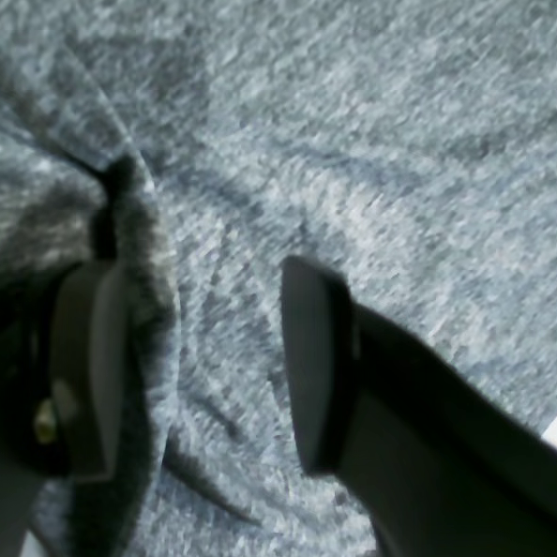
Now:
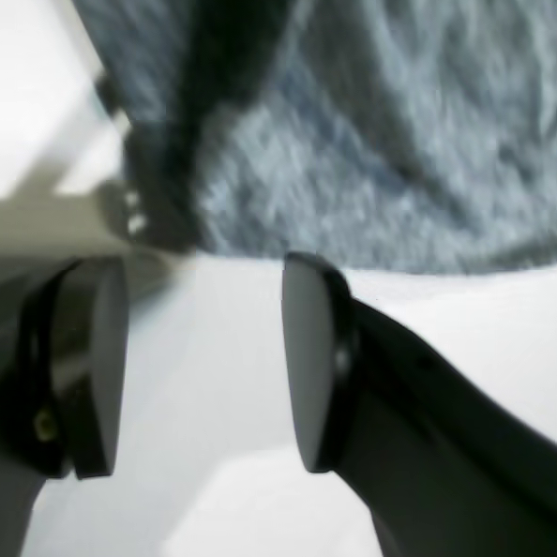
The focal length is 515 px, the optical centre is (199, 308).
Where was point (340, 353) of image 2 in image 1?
on the gripper
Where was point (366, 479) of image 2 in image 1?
on the gripper
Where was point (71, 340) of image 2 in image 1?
on the gripper
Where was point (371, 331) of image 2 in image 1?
on the gripper
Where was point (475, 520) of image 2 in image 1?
on the gripper
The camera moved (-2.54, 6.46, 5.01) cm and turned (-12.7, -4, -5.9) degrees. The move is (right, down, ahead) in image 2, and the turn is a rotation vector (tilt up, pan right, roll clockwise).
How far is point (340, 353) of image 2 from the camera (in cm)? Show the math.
Match in image 1: it moves with the camera, so can't triangulate
Depth ≈ 8.2 cm
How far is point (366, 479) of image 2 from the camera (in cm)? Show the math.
Match in image 1: it moves with the camera, so can't triangulate
Depth ≈ 8.4 cm
